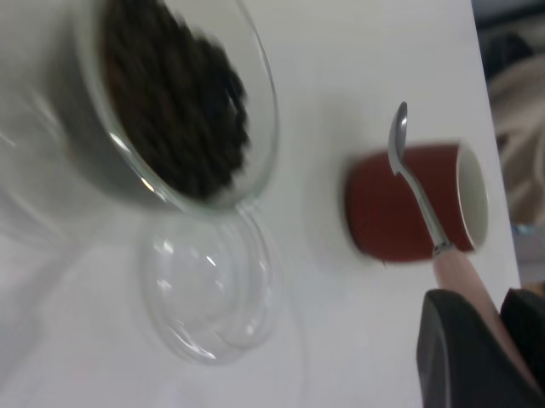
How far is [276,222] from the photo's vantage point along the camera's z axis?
338 millimetres

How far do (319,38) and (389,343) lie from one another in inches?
10.37

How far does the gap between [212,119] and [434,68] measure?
1.716ft

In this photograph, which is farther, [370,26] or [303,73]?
[370,26]

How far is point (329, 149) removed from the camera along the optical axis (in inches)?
16.01

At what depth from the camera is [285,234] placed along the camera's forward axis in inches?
13.61

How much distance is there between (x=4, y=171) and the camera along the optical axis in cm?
20.0

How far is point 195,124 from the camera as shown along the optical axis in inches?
7.60

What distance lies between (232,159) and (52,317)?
0.10m

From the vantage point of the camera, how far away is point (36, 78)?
0.22 metres

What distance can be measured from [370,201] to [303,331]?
0.12 m

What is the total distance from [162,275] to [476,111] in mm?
675

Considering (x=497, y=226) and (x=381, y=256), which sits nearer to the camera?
(x=381, y=256)

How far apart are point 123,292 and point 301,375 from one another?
0.15 metres

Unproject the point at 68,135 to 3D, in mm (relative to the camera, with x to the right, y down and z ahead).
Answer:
(-89, -32, 224)

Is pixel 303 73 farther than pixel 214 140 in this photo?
Yes

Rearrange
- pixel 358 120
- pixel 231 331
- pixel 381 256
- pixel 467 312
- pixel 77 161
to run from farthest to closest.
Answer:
pixel 358 120
pixel 381 256
pixel 231 331
pixel 77 161
pixel 467 312

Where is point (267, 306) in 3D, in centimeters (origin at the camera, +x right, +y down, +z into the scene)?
(-0.6, 6.0, 32.2)

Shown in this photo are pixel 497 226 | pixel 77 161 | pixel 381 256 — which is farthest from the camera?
pixel 497 226

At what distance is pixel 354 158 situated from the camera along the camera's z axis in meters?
0.44

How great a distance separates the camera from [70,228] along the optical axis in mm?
220

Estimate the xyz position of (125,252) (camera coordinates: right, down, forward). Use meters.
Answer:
(-0.070, 0.020, 0.241)

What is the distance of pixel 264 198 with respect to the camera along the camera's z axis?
1.086 feet
